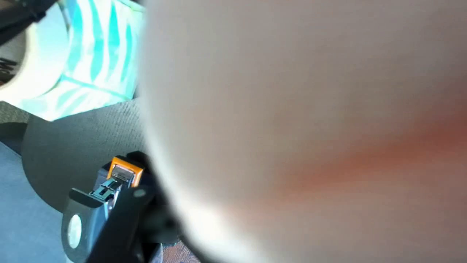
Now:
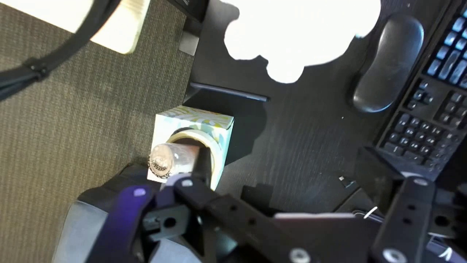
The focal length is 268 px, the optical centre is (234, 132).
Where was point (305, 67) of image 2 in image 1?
out of view
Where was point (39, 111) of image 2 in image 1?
out of view
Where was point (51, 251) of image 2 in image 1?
out of view
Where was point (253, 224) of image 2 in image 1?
on the gripper
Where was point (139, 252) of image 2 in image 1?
on the gripper
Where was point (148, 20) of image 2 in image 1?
out of view
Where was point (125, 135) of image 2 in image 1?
hidden
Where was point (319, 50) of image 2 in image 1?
out of view
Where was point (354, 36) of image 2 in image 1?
out of view
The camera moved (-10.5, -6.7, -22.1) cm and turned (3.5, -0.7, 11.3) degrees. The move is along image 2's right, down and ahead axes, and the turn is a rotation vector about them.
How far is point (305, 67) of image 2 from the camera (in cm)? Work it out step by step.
Match in image 1: out of view, so can't triangulate
Depth by eye ~ 50.4 cm
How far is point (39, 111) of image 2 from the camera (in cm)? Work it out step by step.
Match in image 1: out of view, so can't triangulate
Depth by eye ~ 136.0 cm
